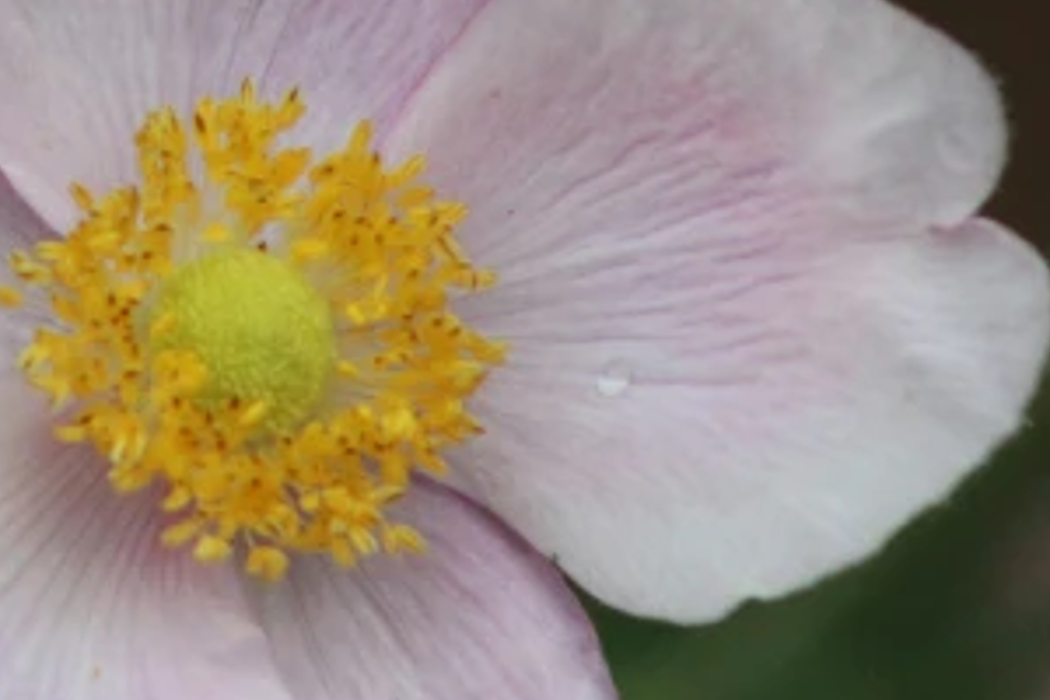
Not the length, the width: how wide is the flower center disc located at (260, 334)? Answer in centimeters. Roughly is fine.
2
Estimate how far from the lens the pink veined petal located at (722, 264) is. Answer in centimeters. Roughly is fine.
23
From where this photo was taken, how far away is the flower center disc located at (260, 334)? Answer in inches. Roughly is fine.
9
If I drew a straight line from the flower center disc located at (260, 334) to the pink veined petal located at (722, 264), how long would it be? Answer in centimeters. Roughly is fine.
2
